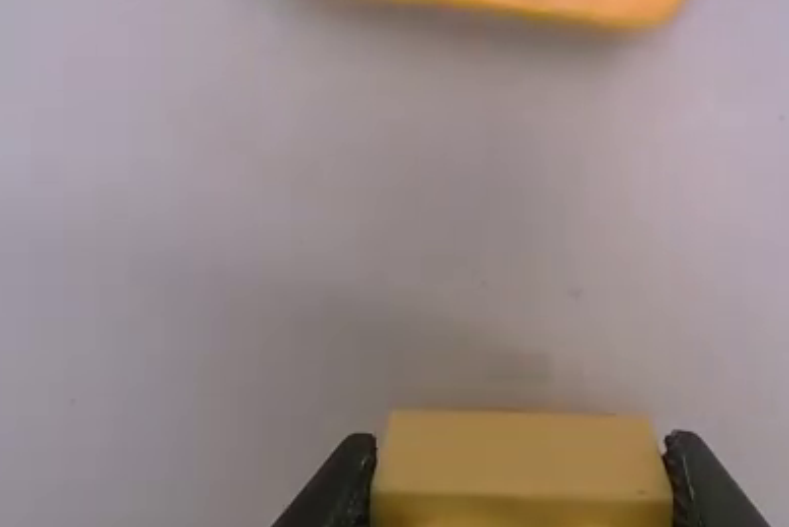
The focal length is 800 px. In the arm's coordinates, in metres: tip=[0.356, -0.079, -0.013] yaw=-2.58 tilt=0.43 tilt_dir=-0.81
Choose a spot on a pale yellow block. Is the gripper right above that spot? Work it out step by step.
Pale yellow block: at (519, 513)
Where the gripper would land: (507, 483)
Gap right in the image ≈ 0.003 m
Gap up in the image ≈ 0.001 m
Image right, in the arm's axes = (cos(yaw), sin(yaw)) = (cos(-2.58), sin(-2.58)) = (-0.846, -0.533)
Image up, in the arm's axes = (-sin(yaw), cos(yaw)) = (0.533, -0.846)
Move = gap right * image right + gap up * image up = 0.003 * (-0.846, -0.533) + 0.001 * (0.533, -0.846) = (-0.002, -0.002) m
Goal = tip + move = (0.356, -0.079) + (-0.002, -0.002) = (0.354, -0.081) m
Distance to move = sqrt((-0.002)^2 + (-0.002)^2) = 0.003 m
Lined up (within 0.02 m)? 0.003 < 0.02, so yes
